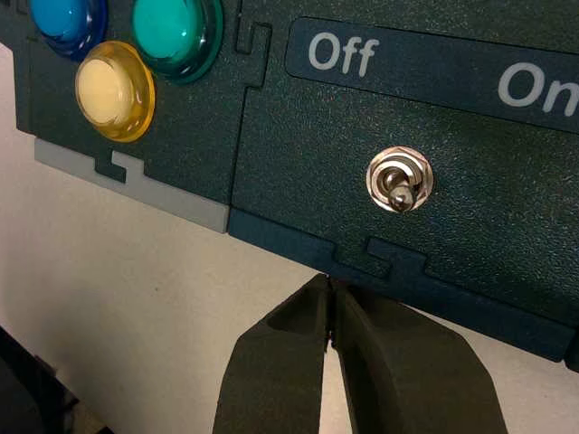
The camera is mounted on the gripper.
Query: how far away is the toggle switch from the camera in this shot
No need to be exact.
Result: It's roughly 96mm from the lens.
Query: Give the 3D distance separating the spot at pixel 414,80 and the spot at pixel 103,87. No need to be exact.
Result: About 97mm.
